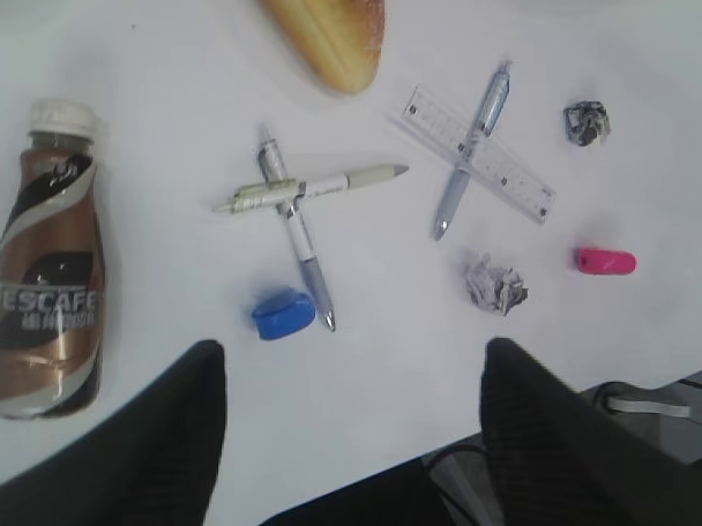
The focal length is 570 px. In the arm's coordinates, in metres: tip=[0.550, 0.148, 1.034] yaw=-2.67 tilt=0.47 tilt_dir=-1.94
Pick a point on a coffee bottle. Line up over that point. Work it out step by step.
Coffee bottle: pixel (47, 277)
Spot straight below the gripper: (204, 254)
Error right in the image ≈ -0.085 m
Error up in the image ≈ -0.004 m
Image right, in the arm's axes = (cos(yaw), sin(yaw)) = (cos(-2.67), sin(-2.67)) = (-0.891, -0.454)
Image up, in the arm's axes = (-sin(yaw), cos(yaw)) = (0.454, -0.891)
Move = error right × image right + error up × image up = -0.085 × (-0.891, -0.454) + (-0.004) × (0.454, -0.891) = (0.074, 0.042) m
Target = tip + move = (0.550, 0.148) + (0.074, 0.042) = (0.624, 0.190) m
Distance to move = √(0.074² + 0.042²) = 0.085 m
Lined up already (within 0.02 m)? 0.085 ≥ 0.02, so no
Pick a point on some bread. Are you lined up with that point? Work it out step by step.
Bread: pixel (329, 13)
Spot straight below the gripper: (204, 254)
Error right in the image ≈ 0.067 m
Error up in the image ≈ 0.147 m
Image right, in the arm's axes = (cos(yaw), sin(yaw)) = (cos(-2.67), sin(-2.67)) = (-0.891, -0.454)
Image up, in the arm's axes = (-sin(yaw), cos(yaw)) = (0.454, -0.891)
Move = error right × image right + error up × image up = 0.067 × (-0.891, -0.454) + 0.147 × (0.454, -0.891) = (0.007, -0.161) m
Target = tip + move = (0.550, 0.148) + (0.007, -0.161) = (0.557, -0.013) m
Distance to move = √(0.007² + (-0.161)²) = 0.161 m
Lined up (within 0.02 m)? 0.161 ≥ 0.02, so no
